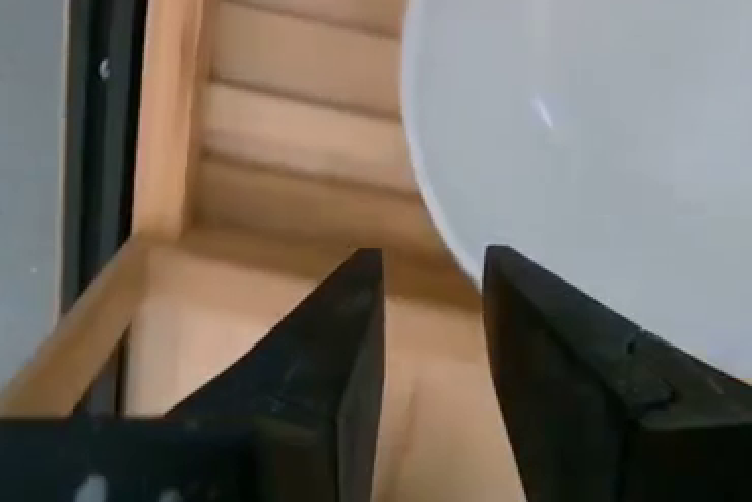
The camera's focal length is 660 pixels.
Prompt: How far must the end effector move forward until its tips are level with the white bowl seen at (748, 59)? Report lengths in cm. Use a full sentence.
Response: In the gripper's forward direction, the gap from the tips to the white bowl seen at (748, 59) measures 10.7 centimeters.

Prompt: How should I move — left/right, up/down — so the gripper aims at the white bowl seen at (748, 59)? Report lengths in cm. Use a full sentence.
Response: To center the white bowl seen at (748, 59) on the tool axis, the gripper moves 10.2 centimeters right and 1.7 centimeters up.

